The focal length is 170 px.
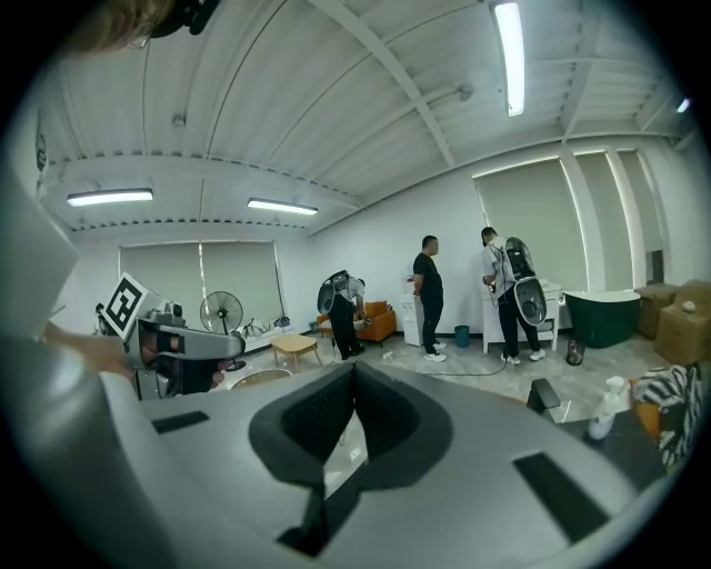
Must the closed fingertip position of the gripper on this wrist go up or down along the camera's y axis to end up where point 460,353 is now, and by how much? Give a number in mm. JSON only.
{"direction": "down", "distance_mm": 921}

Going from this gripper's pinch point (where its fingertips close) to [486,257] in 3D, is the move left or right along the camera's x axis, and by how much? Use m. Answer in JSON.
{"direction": "right", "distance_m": 1.395}

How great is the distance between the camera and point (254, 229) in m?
3.43

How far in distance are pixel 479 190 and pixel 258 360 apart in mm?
4719

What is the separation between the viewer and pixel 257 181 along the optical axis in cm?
176.0

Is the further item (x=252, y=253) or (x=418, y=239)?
(x=252, y=253)

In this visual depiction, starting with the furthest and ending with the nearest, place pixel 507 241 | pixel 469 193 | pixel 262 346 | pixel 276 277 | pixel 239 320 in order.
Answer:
pixel 276 277 → pixel 262 346 → pixel 239 320 → pixel 469 193 → pixel 507 241

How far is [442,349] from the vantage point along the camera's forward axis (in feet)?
7.16

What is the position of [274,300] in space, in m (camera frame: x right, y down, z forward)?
(-1.933, 0.455, 3.821)

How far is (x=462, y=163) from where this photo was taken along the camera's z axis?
187.5 cm

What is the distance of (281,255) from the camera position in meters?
3.93

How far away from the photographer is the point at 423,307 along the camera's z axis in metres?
2.08

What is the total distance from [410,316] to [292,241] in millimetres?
3361

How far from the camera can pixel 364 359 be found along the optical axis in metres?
2.36

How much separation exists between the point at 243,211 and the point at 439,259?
358.2 cm

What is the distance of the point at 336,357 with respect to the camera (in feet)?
8.62

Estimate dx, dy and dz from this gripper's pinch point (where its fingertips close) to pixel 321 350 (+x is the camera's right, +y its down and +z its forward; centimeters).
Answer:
(-61.8, 124.0, 288.2)

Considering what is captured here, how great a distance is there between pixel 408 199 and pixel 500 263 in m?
1.91

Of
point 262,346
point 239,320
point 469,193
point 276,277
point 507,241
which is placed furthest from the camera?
point 276,277

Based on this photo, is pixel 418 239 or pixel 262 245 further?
pixel 262 245

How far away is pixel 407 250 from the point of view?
9.338 ft

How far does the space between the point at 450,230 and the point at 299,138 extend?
7.876 ft

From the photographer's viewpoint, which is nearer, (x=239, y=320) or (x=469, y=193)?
(x=469, y=193)

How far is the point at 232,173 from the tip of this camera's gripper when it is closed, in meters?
2.42

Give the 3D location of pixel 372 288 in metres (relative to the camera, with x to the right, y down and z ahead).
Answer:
(0.361, 0.133, 3.379)

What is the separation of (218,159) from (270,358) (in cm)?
318.5

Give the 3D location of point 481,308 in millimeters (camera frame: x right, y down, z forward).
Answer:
(1898, 399, 2151)
